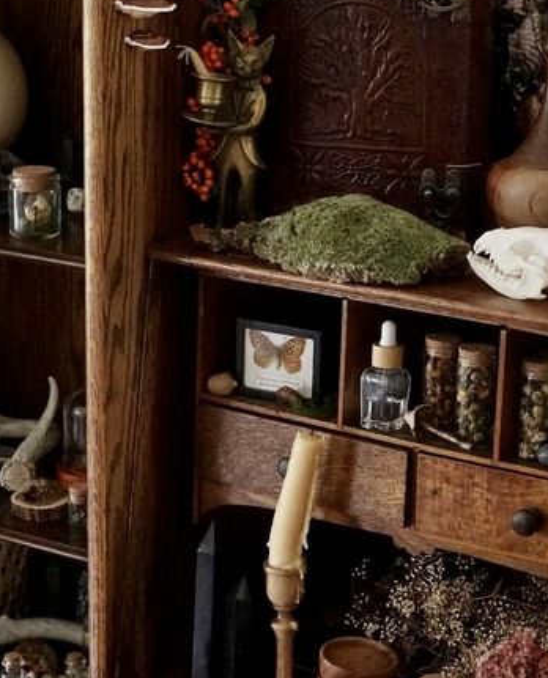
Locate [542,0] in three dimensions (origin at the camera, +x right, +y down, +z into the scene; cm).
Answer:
(31, -39, 197)

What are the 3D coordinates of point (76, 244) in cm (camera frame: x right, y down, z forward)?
(-25, -12, 212)

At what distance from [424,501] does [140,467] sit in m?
0.38

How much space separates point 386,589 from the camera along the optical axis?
2120 mm

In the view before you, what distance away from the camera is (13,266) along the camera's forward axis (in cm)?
257

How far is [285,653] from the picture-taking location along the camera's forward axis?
200 cm

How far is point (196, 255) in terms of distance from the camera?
1991 millimetres

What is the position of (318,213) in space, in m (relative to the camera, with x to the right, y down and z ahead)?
(0.05, -0.14, 1.92)

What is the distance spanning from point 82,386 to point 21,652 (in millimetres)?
388

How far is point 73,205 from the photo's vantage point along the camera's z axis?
2.14 meters

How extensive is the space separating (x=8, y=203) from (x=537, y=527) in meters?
0.84

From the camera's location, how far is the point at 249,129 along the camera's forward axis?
2006 mm

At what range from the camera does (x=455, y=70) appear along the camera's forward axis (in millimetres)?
1916

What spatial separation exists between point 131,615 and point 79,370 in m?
0.51

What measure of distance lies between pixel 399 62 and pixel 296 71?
13 cm

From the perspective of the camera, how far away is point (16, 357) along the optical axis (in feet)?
8.59

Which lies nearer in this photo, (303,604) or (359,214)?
(359,214)

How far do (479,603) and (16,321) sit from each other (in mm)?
923

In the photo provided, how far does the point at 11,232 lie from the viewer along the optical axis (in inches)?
85.5
